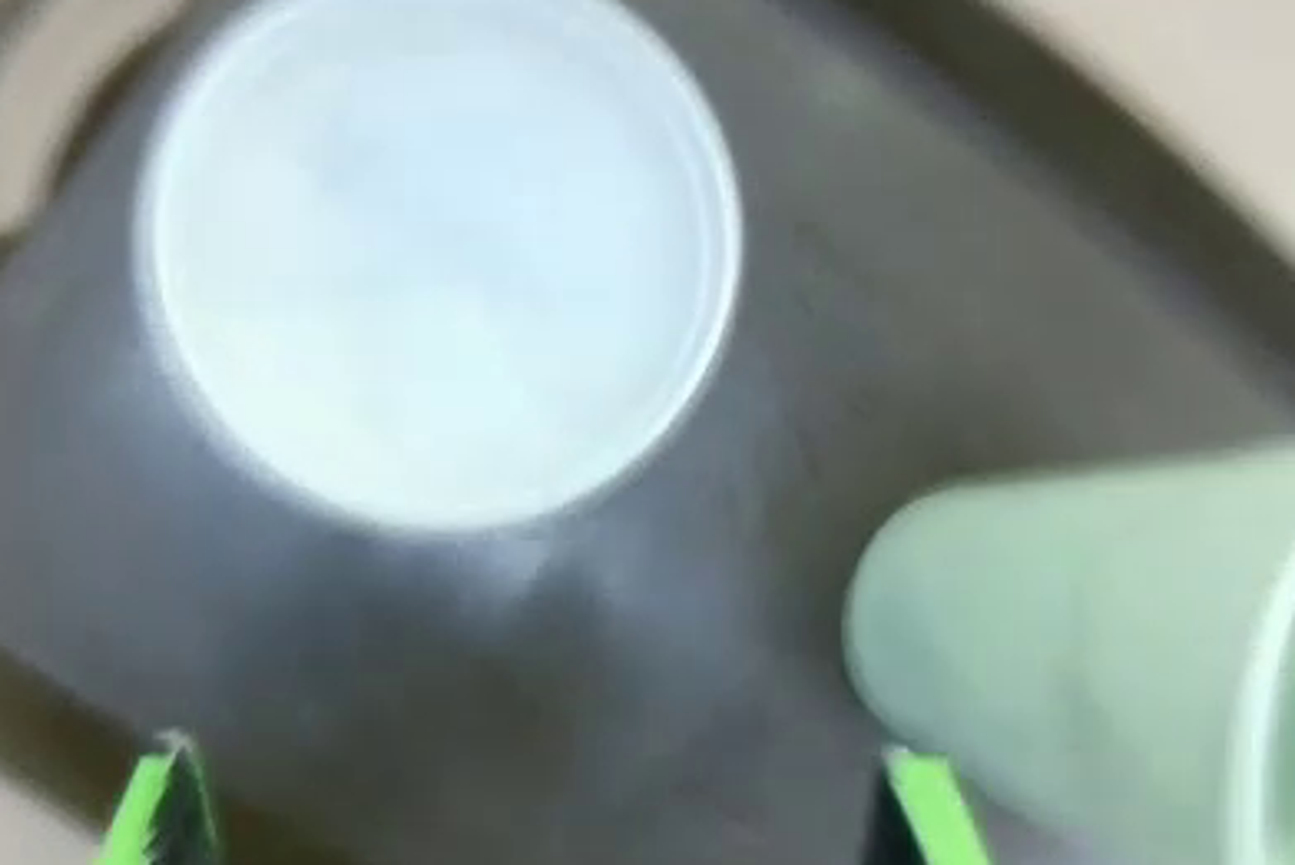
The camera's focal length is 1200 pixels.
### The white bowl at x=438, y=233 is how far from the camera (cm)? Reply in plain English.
Looking through the camera, the white bowl at x=438, y=233 is about 25.1 cm away.

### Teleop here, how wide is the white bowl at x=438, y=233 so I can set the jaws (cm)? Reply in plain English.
A grasp on the white bowl at x=438, y=233 requires a jaw opening of about 11.7 cm.

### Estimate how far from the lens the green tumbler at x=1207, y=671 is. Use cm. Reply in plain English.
From where the picture was taken, the green tumbler at x=1207, y=671 is about 14.2 cm away.

